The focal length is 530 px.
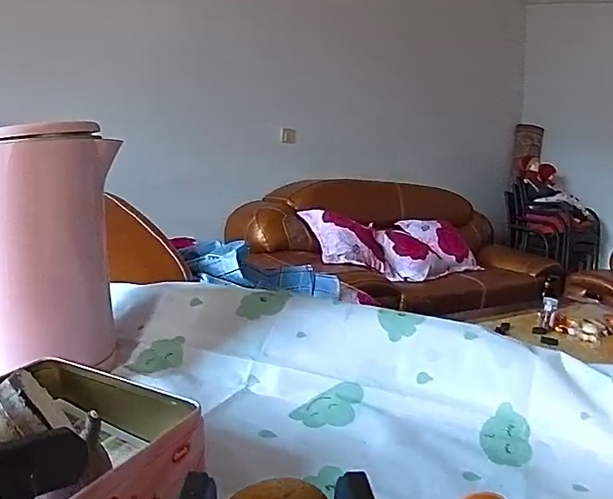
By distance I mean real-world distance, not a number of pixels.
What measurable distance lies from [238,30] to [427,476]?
2.916 meters

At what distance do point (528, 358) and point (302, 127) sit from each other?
2891 millimetres

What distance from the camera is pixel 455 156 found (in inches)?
158.77

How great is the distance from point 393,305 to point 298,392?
79.23 inches

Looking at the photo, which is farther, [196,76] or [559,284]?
[559,284]

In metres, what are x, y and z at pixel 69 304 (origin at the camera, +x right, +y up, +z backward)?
(-0.202, -0.041, -0.419)

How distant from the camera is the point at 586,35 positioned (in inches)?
156.23

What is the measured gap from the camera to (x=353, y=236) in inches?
104.13

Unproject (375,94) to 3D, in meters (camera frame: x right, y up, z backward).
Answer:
(0.471, 1.065, -3.492)

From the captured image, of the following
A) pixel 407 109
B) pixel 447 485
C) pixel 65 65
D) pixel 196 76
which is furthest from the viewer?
pixel 407 109

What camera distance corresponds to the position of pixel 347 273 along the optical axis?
2351 mm

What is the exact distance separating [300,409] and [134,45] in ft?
8.385

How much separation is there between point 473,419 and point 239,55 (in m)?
2.809

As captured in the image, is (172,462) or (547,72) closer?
(172,462)

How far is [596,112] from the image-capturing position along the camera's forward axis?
3977mm

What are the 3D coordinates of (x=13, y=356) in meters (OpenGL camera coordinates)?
(-0.253, -0.084, -0.401)

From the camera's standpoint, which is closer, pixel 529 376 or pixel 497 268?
pixel 529 376

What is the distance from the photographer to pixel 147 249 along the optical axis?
55.53 inches

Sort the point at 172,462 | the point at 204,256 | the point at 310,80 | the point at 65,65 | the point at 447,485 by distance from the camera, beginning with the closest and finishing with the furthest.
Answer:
the point at 172,462, the point at 447,485, the point at 204,256, the point at 65,65, the point at 310,80

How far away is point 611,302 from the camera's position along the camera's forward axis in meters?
2.944

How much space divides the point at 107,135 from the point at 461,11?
2.995 meters

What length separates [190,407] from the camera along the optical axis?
12.24 inches

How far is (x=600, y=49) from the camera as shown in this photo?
388.5cm
